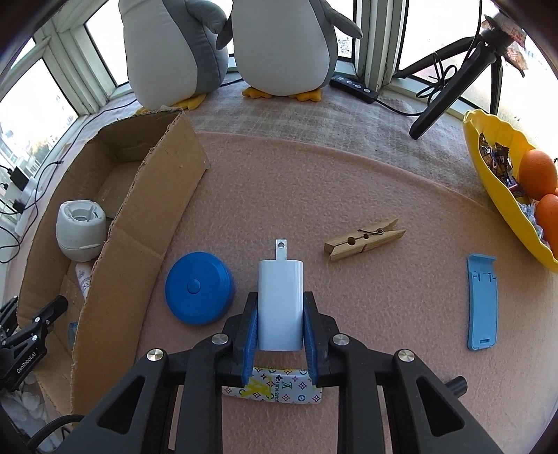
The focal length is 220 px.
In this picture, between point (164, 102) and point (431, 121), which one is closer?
point (431, 121)

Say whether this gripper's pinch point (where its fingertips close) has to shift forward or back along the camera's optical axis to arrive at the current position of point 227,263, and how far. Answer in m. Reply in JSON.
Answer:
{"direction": "forward", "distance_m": 0.020}

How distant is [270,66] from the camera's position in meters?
0.184

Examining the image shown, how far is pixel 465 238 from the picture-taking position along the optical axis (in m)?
0.136

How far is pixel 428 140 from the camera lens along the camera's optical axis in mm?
186

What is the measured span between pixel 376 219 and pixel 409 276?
0.162ft

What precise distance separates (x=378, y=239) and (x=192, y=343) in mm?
145

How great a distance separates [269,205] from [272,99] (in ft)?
0.556

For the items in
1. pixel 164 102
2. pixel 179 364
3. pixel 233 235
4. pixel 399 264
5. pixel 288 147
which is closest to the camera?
pixel 179 364

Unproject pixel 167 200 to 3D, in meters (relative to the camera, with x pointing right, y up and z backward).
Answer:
(-0.082, 0.031, -0.140)

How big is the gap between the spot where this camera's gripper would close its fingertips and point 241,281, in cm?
3.3

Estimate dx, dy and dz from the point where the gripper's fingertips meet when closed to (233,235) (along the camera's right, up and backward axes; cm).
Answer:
(-3.6, 4.1, -2.8)

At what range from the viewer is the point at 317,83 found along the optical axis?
202mm

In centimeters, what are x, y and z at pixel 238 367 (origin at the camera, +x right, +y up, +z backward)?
(-1.5, -4.4, -6.7)

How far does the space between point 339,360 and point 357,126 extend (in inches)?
8.55

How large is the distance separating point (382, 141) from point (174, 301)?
235mm

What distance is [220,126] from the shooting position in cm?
21.8

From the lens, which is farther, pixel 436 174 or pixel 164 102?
pixel 164 102

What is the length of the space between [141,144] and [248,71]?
0.500 feet

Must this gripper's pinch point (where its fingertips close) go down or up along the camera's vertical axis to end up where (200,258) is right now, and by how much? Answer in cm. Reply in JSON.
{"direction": "up", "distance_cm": 2.6}

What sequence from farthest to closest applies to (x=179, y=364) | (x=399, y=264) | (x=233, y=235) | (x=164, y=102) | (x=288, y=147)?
(x=164, y=102)
(x=288, y=147)
(x=233, y=235)
(x=399, y=264)
(x=179, y=364)

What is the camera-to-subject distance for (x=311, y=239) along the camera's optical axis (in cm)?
15.0

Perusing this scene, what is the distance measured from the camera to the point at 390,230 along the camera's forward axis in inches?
5.57

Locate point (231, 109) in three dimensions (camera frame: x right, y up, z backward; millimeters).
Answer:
(-62, 170, -232)

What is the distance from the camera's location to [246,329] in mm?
83

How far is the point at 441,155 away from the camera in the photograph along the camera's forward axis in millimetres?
175
